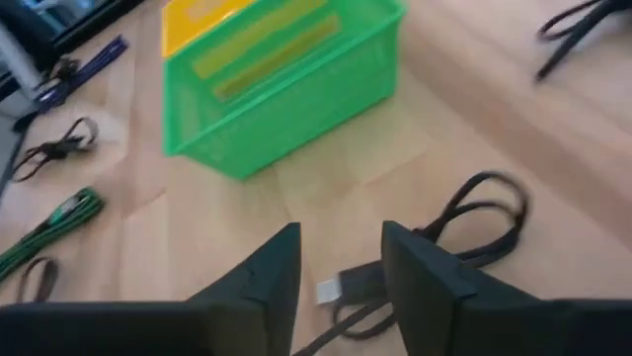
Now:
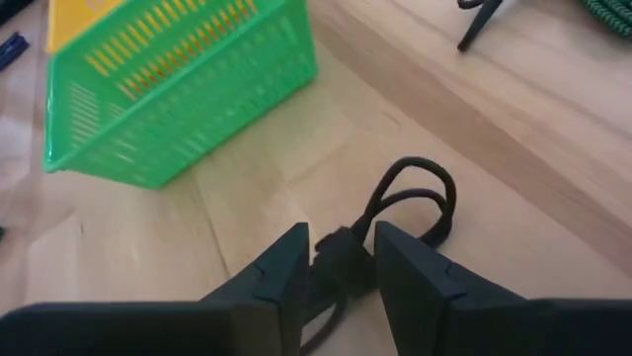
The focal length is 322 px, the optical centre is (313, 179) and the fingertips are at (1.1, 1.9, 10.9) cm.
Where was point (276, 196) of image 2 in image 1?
[350, 196]
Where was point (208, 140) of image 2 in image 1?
[292, 142]
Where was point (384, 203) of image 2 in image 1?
[460, 210]
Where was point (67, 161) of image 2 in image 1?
[183, 148]
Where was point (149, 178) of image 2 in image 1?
[237, 170]
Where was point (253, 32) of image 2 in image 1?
[348, 54]
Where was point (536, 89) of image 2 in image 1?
[613, 118]
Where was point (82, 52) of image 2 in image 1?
[190, 59]
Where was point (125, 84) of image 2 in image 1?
[217, 88]
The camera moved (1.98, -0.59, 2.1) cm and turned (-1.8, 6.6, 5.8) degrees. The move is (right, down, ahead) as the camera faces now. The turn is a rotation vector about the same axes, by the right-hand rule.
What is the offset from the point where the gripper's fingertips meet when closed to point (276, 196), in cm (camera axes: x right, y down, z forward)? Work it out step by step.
Same point in image 1: (350, 196)
Lens distortion: small
Corrected for the turn = (350, 196) rotated by (1.8, -6.6, -5.8) degrees = (314, 184)
Parallax in x = 314 − 276 = 38 px
Pixels from centre = 314 − 313 = 1 px
Depth = (focal length × move right − pixels from centre × move ahead) / parallax = (322 × 1.98 − 1 × 2.1) / 38 = (637.56 − 2.1) / 38 = 635.46 / 38 = 16.7 cm
Right of the camera = (x − centre x) × depth / focal length = (276 − 313) × 16.7 / 322 = -1.9 cm
Down from the camera = (y − centre y) × depth / focal length = (196 − 179) × 16.7 / 322 = 0.9 cm
From the fingertips = (right, down, depth) − fingertips = (-1.9, 0.9, 16.7) − (1.1, 1.9, 10.9) = (-3.0, -1.0, 5.8) cm
Between the fingers? no
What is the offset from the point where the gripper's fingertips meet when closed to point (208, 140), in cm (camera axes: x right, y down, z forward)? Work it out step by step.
Same point in image 1: (292, 142)
Lens distortion: small
Corrected for the turn = (292, 142) rotated by (1.8, -6.6, -5.8) degrees = (250, 135)
Parallax in x = 250 − 208 = 42 px
Pixels from centre = 250 − 313 = -63 px
Depth = (focal length × move right − pixels from centre × move ahead) / parallax = (322 × 1.98 − (-63) × 2.1) / 42 = (637.56 − (-132.3)) / 42 = 769.86 / 42 = 18.3 cm
Right of the camera = (x − centre x) × depth / focal length = (208 − 313) × 18.3 / 322 = -6.0 cm
Down from the camera = (y − centre y) × depth / focal length = (140 − 179) × 18.3 / 322 = -2.2 cm
From the fingertips = (right, down, depth) − fingertips = (-6.0, -2.2, 18.3) − (1.1, 1.9, 10.9) = (-7.1, -4.1, 7.4) cm
Between the fingers? no
